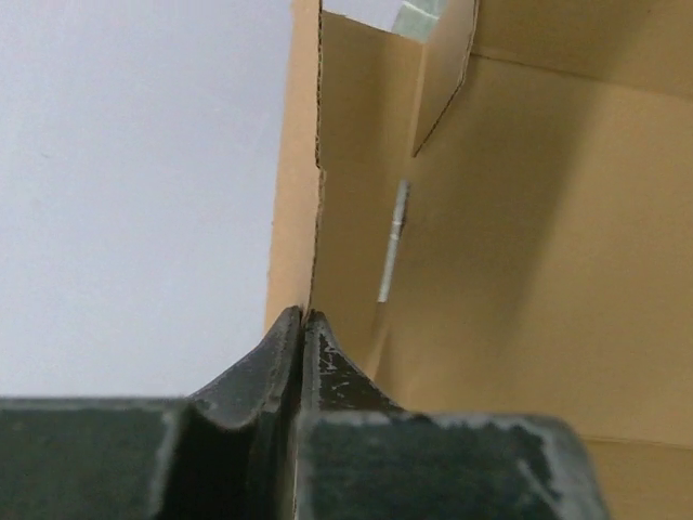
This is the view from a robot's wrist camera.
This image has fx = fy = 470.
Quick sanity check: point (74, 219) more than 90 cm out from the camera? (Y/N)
N
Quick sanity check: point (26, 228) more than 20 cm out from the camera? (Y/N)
Y
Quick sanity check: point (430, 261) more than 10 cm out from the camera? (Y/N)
Y
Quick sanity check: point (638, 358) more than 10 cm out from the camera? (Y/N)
Y
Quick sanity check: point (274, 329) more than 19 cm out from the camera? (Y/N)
N
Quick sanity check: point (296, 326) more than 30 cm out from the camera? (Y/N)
N
